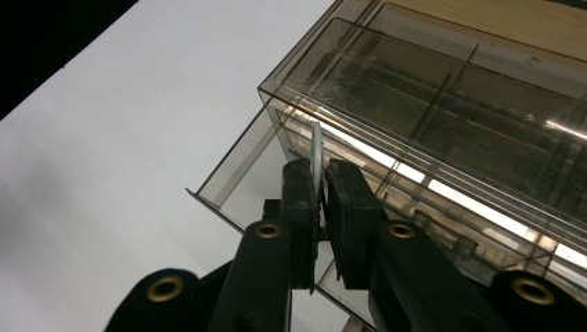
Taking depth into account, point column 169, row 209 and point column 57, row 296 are 110 mm apart.
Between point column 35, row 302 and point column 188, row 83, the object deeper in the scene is point column 188, row 83.
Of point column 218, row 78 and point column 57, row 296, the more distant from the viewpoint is point column 218, row 78.
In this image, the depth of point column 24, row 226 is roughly 275 mm.
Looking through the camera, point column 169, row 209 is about 257 mm away.
